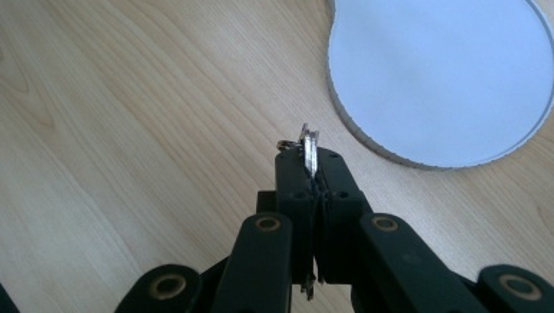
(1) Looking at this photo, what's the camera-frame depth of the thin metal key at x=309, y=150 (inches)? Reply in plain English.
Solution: From the lens, the thin metal key at x=309, y=150 is about 3.9 in away.
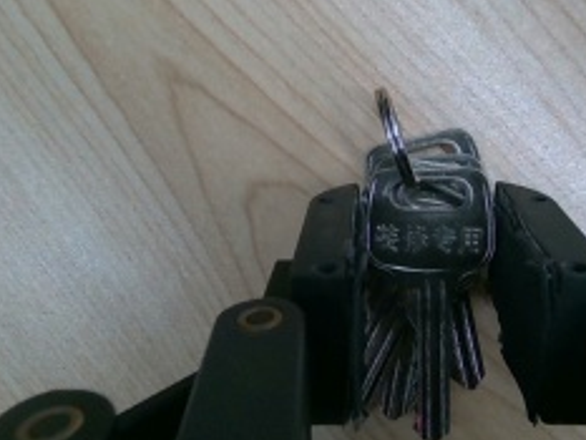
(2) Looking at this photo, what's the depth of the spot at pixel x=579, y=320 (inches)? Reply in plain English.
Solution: From the lens, the spot at pixel x=579, y=320 is about 2.6 in away.
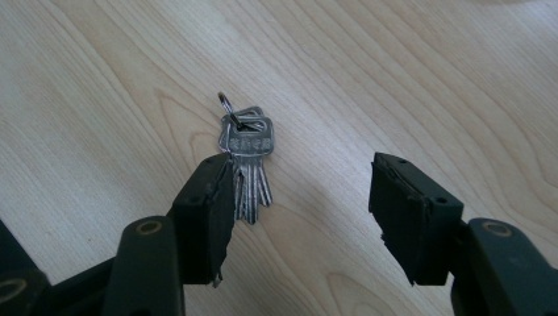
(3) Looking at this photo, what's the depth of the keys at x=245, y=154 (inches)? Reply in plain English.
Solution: From the lens, the keys at x=245, y=154 is about 5.5 in away.
